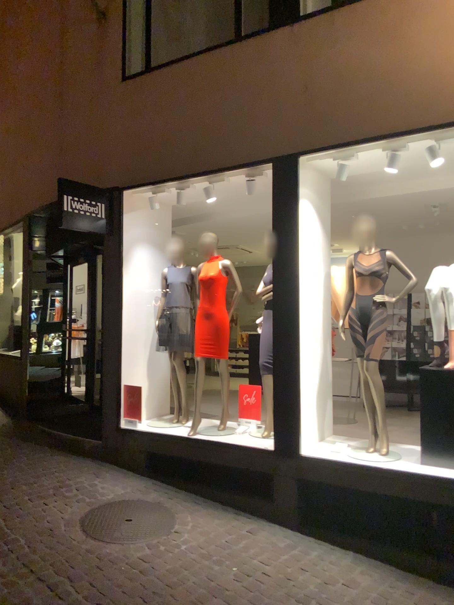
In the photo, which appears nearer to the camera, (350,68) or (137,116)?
(350,68)

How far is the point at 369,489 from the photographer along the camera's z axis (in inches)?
142

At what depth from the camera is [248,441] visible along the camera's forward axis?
13.8 feet

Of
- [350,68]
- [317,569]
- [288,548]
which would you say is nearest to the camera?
[317,569]

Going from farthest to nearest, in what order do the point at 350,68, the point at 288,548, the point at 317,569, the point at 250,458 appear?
1. the point at 250,458
2. the point at 350,68
3. the point at 288,548
4. the point at 317,569

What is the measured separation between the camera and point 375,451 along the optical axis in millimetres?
3900

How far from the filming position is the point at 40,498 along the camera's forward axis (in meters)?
3.95

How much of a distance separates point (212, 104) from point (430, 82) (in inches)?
72.6

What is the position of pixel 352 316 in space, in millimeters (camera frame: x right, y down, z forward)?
(1020, 168, 4055)

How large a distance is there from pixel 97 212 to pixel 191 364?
1.74 metres

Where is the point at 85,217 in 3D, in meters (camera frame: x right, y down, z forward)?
(-1.39, -0.77, 4.95)

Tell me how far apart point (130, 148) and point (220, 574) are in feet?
12.4

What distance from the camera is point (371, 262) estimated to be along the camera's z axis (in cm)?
402

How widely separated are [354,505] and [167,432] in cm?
176

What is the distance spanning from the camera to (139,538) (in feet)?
11.5

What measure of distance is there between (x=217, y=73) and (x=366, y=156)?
1562 millimetres

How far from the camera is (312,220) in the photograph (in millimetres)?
4246

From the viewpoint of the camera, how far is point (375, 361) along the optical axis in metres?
3.98

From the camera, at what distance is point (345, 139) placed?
12.5 ft

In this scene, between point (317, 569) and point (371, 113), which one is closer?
point (317, 569)

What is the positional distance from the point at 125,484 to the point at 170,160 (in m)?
2.96

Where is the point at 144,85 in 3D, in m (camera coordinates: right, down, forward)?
(-0.79, -2.05, 4.87)

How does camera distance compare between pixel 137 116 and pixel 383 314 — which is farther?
pixel 137 116
